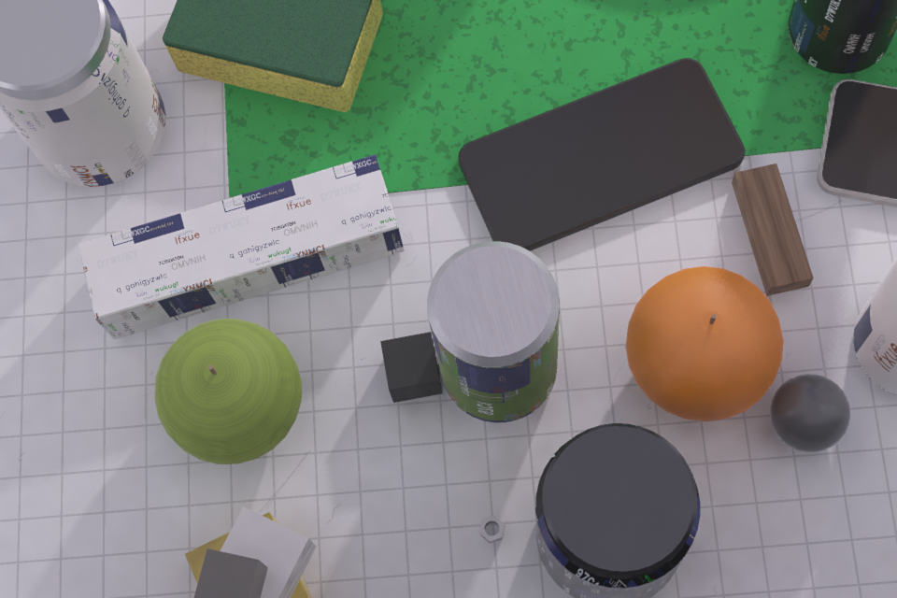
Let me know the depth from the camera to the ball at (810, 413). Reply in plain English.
The camera's distance to the ball at (810, 413) comes out to 780 mm.
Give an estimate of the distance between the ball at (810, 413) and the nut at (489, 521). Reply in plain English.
The ball at (810, 413) and the nut at (489, 521) sit about 183 mm from each other.
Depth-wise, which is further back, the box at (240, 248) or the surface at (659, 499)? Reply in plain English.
When the box at (240, 248) and the surface at (659, 499) are compared by camera distance, the farther is the box at (240, 248).
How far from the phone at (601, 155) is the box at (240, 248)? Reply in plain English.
The Euclidean distance from the box at (240, 248) to the phone at (601, 155) measures 219 mm.
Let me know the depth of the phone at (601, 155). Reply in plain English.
The depth at the phone at (601, 155) is 870 mm.
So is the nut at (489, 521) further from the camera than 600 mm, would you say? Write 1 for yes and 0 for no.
1
